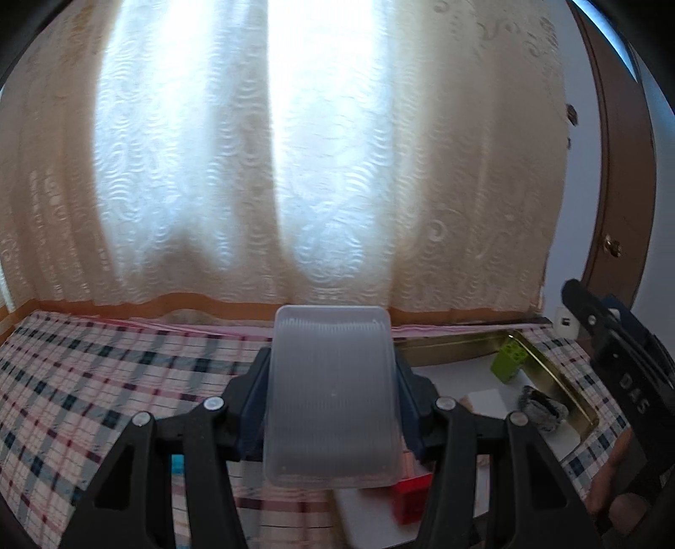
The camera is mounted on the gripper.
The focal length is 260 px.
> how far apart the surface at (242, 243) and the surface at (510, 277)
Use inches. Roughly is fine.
About 16 inches.
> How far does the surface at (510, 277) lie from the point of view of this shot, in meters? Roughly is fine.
Around 0.36 meters.
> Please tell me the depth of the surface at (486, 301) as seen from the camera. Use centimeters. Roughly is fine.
Looks like 38 centimeters.
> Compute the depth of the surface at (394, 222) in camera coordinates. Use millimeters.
It's roughly 303 millimeters from the lens.
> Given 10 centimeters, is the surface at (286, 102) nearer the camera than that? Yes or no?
no
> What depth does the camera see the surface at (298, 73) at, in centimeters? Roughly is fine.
Roughly 21 centimeters.
